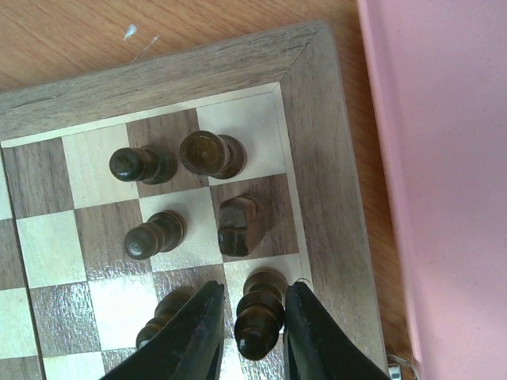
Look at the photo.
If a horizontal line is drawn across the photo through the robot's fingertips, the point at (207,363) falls below it.
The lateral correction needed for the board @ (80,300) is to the left.
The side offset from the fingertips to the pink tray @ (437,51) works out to 7.4 cm to the right.
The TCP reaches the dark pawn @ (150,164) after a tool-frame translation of 3.6 cm to the left, 3.4 cm up and 2.6 cm forward.
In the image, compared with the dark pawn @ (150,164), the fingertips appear lower.
